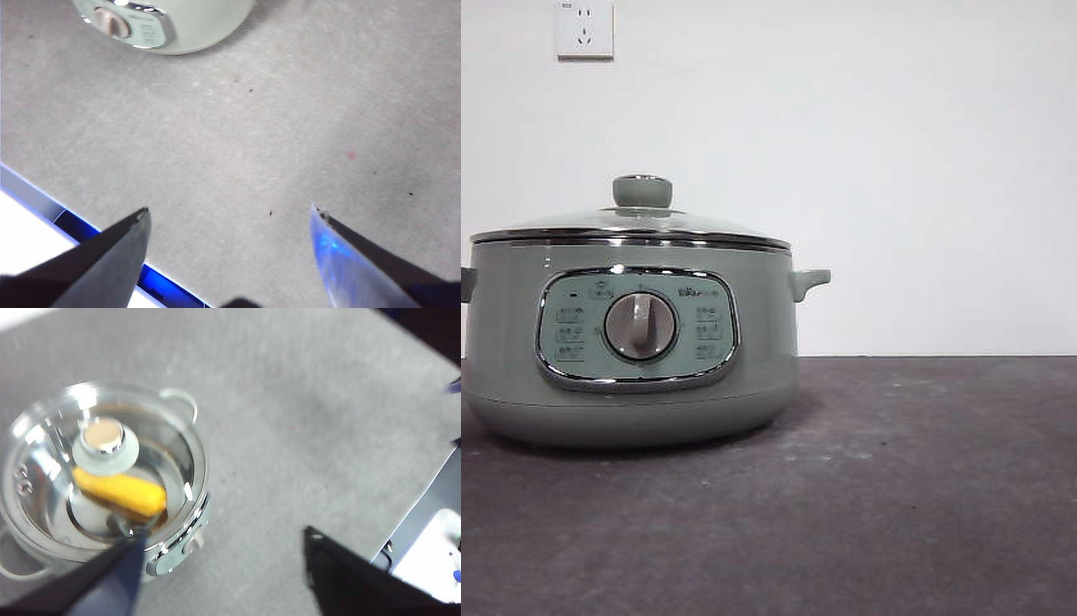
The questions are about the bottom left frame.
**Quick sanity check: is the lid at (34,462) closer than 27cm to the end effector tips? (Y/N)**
N.

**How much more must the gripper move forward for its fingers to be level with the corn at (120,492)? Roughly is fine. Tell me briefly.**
Approx. 31cm.

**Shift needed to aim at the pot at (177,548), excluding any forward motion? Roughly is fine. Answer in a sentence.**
Shift 6cm to the left and 16cm down.

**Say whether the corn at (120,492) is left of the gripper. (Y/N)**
Y.

